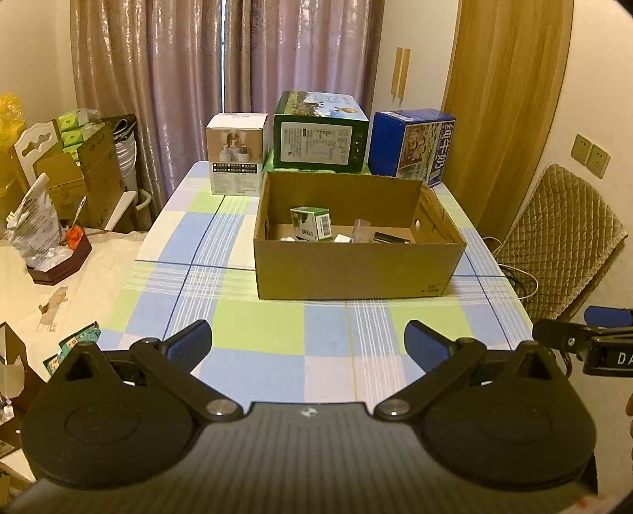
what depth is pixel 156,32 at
43.1 inches

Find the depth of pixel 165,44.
45.6 inches

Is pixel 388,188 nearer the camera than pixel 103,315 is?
Yep

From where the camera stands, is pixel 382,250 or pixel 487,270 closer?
Pixel 382,250

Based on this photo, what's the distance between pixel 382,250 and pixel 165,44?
62.7 inches

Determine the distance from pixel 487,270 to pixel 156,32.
70.8 inches

